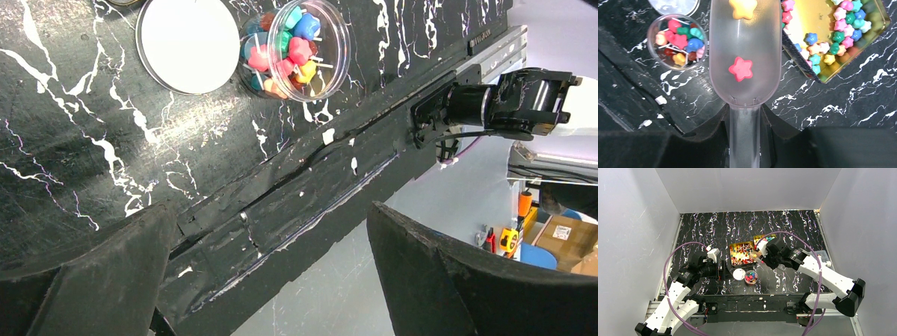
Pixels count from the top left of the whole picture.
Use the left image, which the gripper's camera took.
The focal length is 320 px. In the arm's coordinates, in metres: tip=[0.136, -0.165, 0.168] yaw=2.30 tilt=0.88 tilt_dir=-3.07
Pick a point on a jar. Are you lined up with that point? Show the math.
Jar: pixel (341, 41)
Going straight down, the gripper lands at: (161, 156)
Gap right in the picture ≈ 0.145 m
Gap up in the picture ≈ 0.097 m
Picture right, in the arm's axes = (cos(yaw), sin(yaw)) = (cos(2.30), sin(2.30)) = (-0.666, 0.746)
Picture up, in the arm's axes = (-sin(yaw), cos(yaw)) = (-0.746, -0.666)
Move = gap right × picture right + gap up × picture up = 0.145 × (-0.666, 0.746) + 0.097 × (-0.746, -0.666) = (-0.169, 0.044) m
Goal = tip + move = (0.136, -0.165) + (-0.169, 0.044) = (-0.033, -0.121) m
Length of the move = √((-0.169)² + 0.044²) = 0.175 m
Lined up (within 0.02 m)? 0.175 ≥ 0.02, so no
